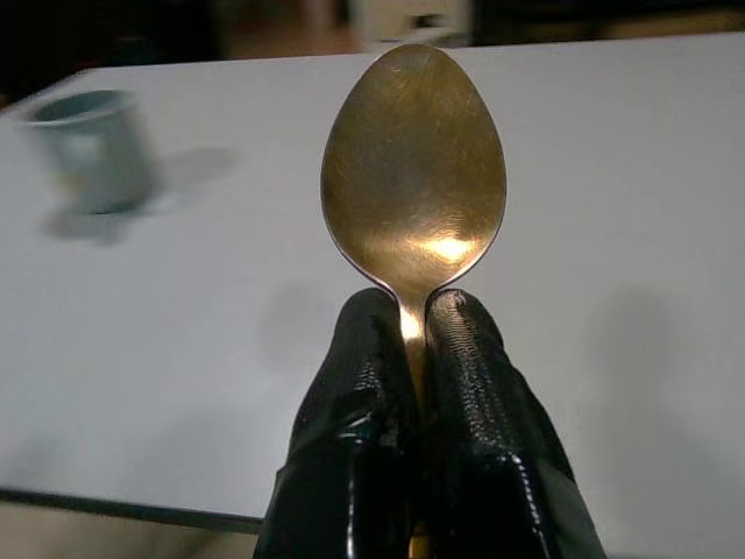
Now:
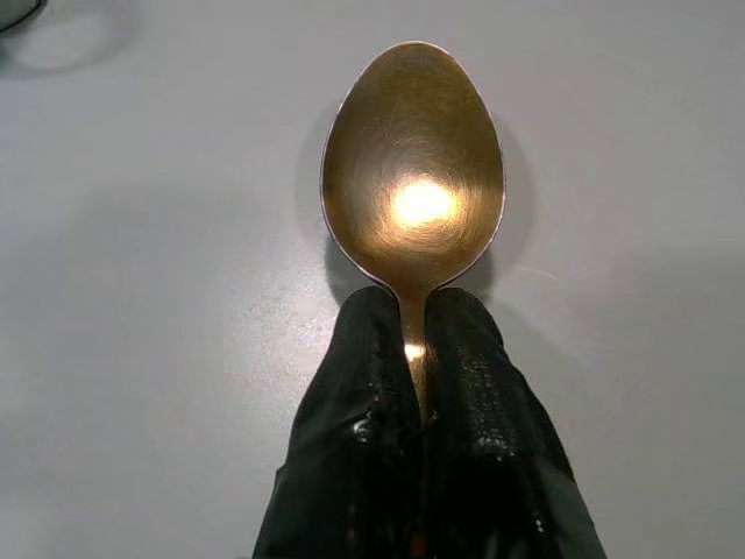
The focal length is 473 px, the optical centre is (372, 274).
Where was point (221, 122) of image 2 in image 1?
[254, 213]
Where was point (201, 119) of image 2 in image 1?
[247, 213]
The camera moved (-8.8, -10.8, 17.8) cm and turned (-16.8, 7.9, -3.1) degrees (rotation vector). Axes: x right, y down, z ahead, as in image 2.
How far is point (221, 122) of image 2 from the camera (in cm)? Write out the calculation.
In image 1: (254, 213)
Lens distortion: small
Corrected for the turn = (254, 213) rotated by (16.8, -7.9, 3.1) degrees = (175, 45)
Disparity in y = 45 - 122 = -77 px
Pixels from centre = 45 - 274 = -229 px
Depth = (focal length * move down - pixels from centre * move ahead) / disparity = (473 * (-10.8) - (-229) * 17.8) / (-77) = (-5108.4 - (-4076.2)) / (-77) = -1032.2 / (-77) = 13.4 cm
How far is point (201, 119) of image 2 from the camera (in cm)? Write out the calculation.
In image 1: (247, 213)
Lens distortion: small
Corrected for the turn = (247, 213) rotated by (16.8, -7.9, 3.1) degrees = (166, 45)
Disparity in y = 45 - 119 = -74 px
Pixels from centre = 45 - 274 = -229 px
Depth = (focal length * move down - pixels from centre * move ahead) / disparity = (473 * (-10.8) - (-229) * 17.8) / (-74) = (-5108.4 - (-4076.2)) / (-74) = -1032.2 / (-74) = 13.9 cm
